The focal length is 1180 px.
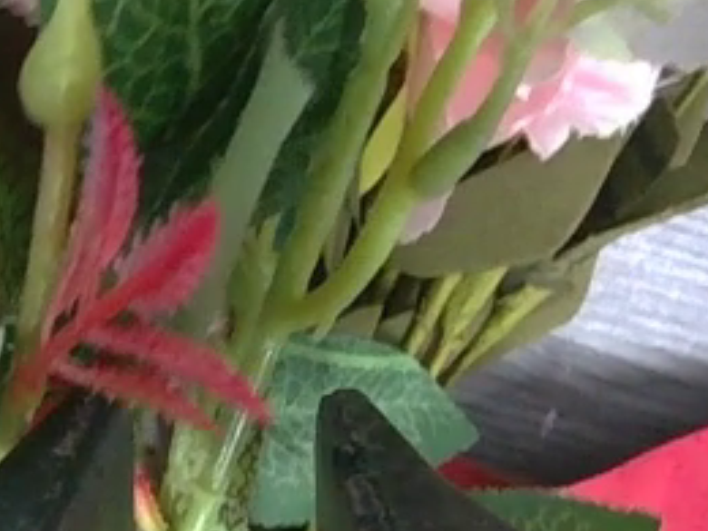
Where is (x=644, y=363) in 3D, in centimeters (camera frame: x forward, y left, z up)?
(17.8, -4.2, -1.4)

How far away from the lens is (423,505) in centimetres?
10.0

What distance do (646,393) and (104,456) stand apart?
94 millimetres

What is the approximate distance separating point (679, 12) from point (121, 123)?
4.9 cm

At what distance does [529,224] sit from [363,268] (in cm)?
3.3

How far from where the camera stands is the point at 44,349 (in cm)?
11.5

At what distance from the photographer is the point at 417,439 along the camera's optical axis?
16.5 centimetres

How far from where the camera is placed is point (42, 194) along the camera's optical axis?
0.355ft

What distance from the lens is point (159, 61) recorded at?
104 millimetres

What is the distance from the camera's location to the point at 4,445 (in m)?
0.122

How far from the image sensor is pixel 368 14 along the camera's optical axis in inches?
4.33

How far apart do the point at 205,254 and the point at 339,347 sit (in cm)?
4.3

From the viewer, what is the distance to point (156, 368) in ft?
0.400

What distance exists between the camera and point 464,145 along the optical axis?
0.117 metres

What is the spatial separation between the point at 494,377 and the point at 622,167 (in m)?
0.039

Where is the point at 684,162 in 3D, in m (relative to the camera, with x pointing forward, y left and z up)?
(0.158, -0.042, 0.013)

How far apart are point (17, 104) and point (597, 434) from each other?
0.110m

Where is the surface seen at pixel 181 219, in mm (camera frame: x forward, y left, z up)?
(116, 17, 5)
